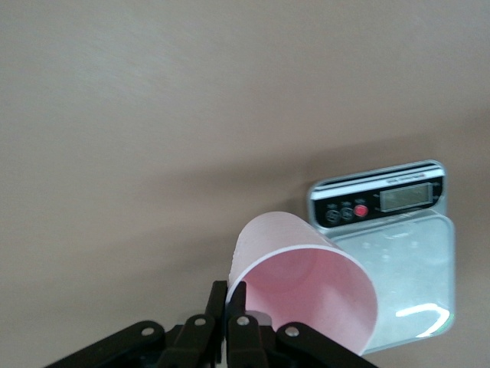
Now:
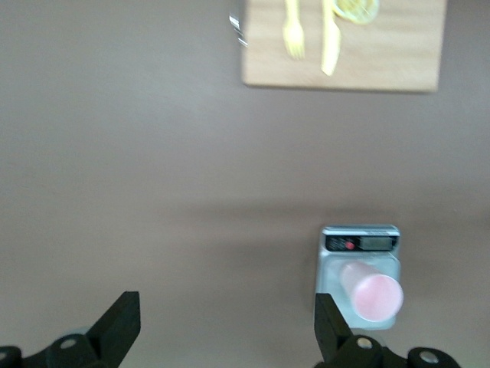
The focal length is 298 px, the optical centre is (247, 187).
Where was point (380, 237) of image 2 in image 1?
[411, 185]
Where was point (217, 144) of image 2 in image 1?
[71, 68]
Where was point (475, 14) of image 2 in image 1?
out of view
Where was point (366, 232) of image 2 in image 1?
[386, 181]
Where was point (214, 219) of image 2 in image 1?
[111, 211]
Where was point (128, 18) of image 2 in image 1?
out of view
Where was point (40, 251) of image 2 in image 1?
out of view
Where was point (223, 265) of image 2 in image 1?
[150, 285]
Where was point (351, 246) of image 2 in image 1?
[362, 211]
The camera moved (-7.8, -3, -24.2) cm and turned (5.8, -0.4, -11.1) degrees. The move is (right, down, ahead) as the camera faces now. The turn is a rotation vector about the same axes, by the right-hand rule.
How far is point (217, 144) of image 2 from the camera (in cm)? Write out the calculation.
In image 1: (71, 68)
Lens distortion: small
Corrected for the turn = (71, 68) rotated by (-5.8, 0.4, 11.1) degrees = (103, 72)
Shift in x = 103 - 217 = -114 px
Pixels from centre = 103 - 247 = -144 px
Depth = (focal length · move right - pixels from centre · move ahead) / shift = (298 · (-7.8) - (-144) · (-24.2)) / (-114) = (-2324.4 - 3484.8) / (-114) = -5809.2 / (-114) = 51.0 cm
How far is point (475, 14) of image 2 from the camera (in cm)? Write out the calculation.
In image 1: out of view, so can't triangulate
Estimated depth ≈ 49.7 cm
